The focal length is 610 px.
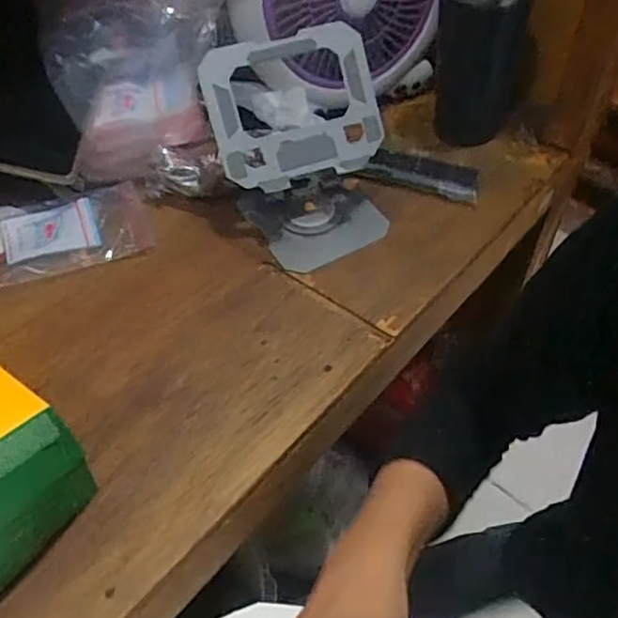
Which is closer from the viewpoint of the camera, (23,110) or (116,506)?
(116,506)

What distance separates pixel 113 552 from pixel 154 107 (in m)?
0.42

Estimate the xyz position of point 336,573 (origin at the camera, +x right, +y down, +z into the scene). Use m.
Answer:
(0.013, 0.129, 0.298)

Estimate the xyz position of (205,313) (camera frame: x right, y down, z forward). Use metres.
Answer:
(-0.089, 0.004, 0.527)

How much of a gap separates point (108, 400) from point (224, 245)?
0.18m

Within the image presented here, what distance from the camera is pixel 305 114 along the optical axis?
63.8cm

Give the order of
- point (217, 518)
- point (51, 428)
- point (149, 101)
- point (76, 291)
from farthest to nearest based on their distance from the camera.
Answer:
point (149, 101), point (76, 291), point (217, 518), point (51, 428)

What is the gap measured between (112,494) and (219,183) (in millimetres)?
296

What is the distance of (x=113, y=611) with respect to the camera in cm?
37.9

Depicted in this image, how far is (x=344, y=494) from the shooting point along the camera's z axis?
915mm

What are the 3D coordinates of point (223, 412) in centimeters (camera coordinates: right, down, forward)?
(-6.5, 7.9, 46.7)

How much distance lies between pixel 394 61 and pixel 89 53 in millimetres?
314

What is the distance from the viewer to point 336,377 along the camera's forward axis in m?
0.48

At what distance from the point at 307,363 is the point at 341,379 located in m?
0.03

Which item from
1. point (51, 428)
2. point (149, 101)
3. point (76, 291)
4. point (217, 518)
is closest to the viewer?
point (51, 428)

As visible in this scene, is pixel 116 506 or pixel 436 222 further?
pixel 436 222

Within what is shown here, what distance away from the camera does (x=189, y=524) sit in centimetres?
41.2

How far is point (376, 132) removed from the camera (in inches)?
21.36

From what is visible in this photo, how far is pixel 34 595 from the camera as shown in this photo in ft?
1.25

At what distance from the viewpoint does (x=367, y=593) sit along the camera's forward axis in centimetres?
28.9

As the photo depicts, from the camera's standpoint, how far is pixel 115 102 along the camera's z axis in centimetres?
60.0

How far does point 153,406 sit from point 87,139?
283 millimetres
